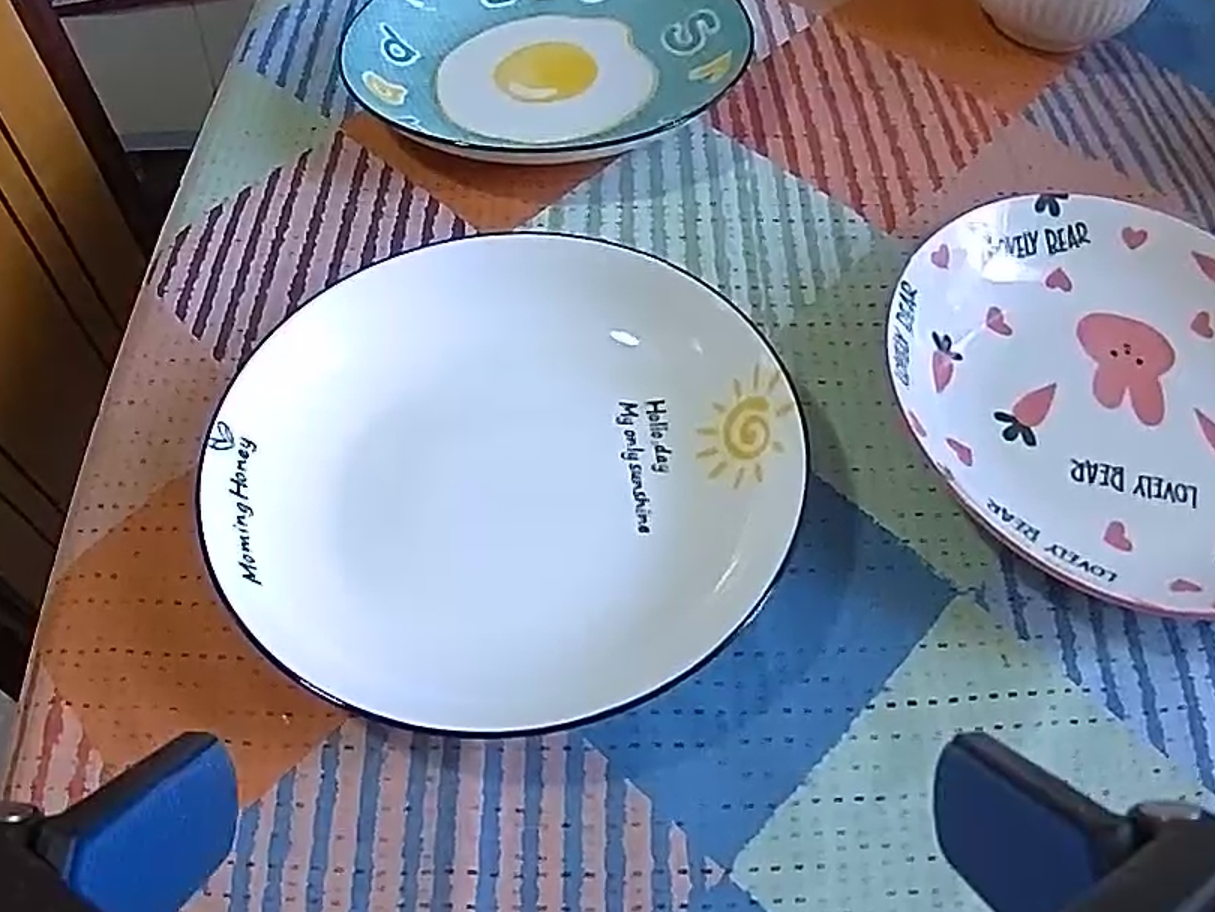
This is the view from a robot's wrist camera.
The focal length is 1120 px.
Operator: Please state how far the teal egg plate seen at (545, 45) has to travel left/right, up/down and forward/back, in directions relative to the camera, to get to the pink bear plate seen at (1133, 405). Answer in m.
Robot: 0.232m to the right, 0.195m down, 0.151m back
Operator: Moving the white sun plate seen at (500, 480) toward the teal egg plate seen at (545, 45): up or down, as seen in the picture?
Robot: Up
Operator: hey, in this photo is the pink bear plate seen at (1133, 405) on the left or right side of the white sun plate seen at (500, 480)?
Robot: Right
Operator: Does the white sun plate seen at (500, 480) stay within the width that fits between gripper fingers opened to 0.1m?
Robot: No
